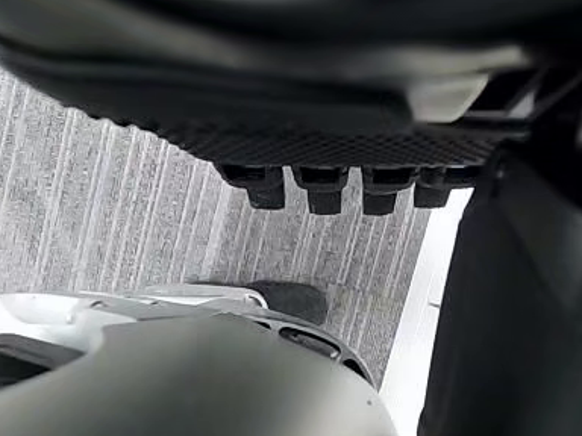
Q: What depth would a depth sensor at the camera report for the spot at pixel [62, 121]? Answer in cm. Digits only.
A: 61.7
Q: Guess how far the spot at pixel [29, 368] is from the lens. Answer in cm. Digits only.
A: 9.2
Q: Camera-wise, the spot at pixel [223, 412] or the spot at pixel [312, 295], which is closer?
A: spot at pixel [223, 412]
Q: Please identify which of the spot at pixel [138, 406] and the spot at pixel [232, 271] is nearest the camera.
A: spot at pixel [138, 406]
